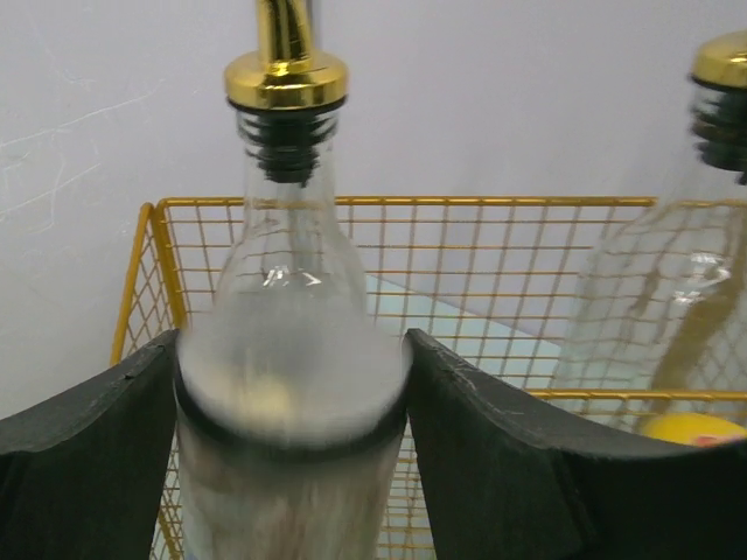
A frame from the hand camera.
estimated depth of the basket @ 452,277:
0.50 m.
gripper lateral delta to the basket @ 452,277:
0.15 m right.
